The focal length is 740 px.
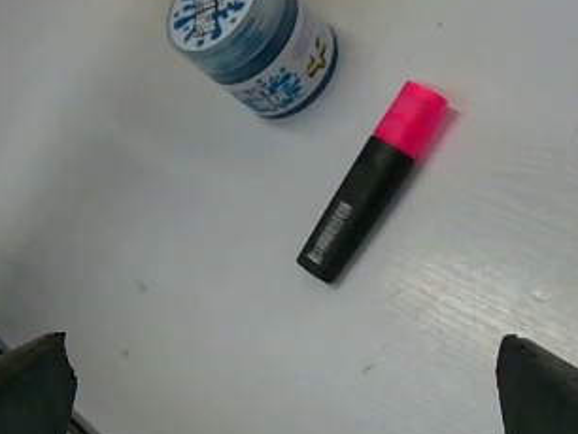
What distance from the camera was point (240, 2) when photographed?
0.368m

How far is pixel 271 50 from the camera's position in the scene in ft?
1.239

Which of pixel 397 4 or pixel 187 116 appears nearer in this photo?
pixel 397 4

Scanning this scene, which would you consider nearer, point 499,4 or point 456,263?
point 456,263

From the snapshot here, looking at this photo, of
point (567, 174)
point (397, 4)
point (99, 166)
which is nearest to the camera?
point (567, 174)

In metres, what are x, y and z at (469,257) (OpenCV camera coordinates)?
(0.080, 0.018, 0.325)

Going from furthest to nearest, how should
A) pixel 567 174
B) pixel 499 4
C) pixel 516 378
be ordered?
1. pixel 499 4
2. pixel 567 174
3. pixel 516 378

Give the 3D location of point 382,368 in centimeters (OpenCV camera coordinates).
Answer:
(4.2, 6.9, 33.0)

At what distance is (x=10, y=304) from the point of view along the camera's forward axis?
0.510 metres

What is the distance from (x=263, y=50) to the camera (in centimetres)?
37.5

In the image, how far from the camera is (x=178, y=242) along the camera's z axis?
17.18 inches

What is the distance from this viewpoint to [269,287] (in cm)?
38.4

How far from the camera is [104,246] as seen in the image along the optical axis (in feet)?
1.556

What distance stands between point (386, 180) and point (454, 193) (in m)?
0.032

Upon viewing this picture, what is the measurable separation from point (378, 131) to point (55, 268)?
25.2 centimetres

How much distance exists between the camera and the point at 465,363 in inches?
12.15

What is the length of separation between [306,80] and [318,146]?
0.117 ft

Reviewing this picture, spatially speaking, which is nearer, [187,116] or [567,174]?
[567,174]

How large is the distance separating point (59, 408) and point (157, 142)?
0.351 meters

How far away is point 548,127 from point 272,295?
15.6 cm

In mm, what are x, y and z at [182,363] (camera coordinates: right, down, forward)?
(-58, 80, 401)

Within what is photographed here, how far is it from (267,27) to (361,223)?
10.8 cm

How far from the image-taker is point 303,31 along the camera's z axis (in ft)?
1.273
